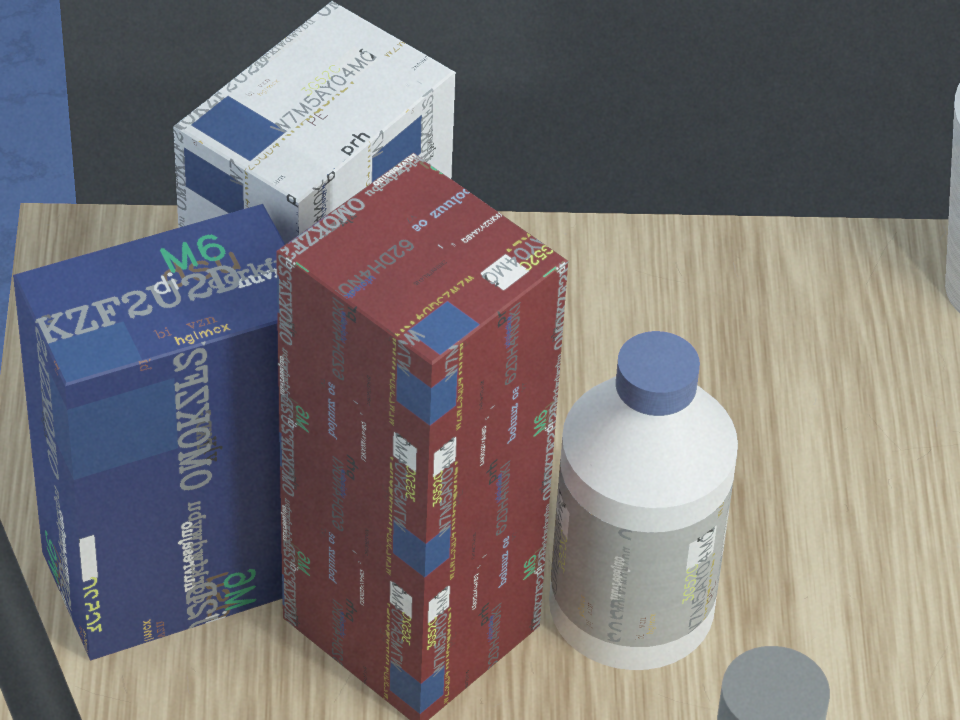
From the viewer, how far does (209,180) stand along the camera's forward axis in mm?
1244

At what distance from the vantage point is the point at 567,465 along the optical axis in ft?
4.039

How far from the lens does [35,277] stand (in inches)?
47.05

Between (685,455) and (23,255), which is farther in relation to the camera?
(23,255)

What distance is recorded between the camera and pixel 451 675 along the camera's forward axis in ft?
4.145

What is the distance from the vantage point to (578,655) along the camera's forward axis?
1294mm

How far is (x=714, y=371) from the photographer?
1.395 metres

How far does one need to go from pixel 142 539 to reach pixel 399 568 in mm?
104

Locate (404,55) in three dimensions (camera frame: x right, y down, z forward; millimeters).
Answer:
(-29, -117, 1267)

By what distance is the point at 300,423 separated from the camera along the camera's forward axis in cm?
120.0

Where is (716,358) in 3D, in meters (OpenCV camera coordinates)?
(0.100, -0.001, 1.400)

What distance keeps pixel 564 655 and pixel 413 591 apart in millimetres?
106

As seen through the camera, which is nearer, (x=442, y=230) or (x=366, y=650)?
(x=442, y=230)

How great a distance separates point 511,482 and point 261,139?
0.160m

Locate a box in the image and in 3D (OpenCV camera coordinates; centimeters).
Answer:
(416, 433), at (-2.2, 2.5, 114.4)

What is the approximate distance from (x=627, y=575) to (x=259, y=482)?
0.469 ft

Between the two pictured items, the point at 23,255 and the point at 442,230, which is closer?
the point at 442,230

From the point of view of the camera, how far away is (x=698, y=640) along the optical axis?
1.296 meters
